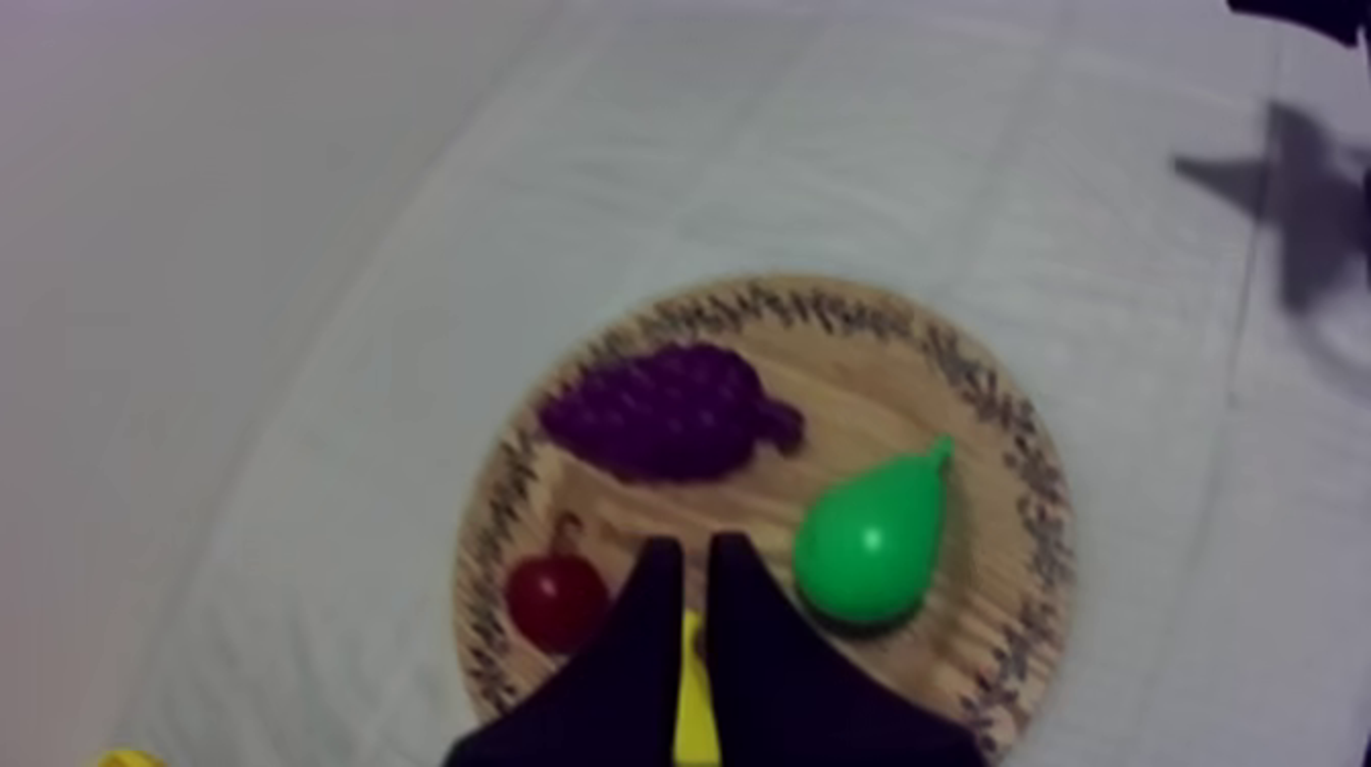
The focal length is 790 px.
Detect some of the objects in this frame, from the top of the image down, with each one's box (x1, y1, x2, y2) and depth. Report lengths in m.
- round wooden plate: [453, 275, 1073, 759], 0.420 m
- purple toy grapes: [541, 343, 804, 481], 0.390 m
- green toy pear: [794, 437, 953, 626], 0.323 m
- red toy cherry: [504, 512, 610, 653], 0.373 m

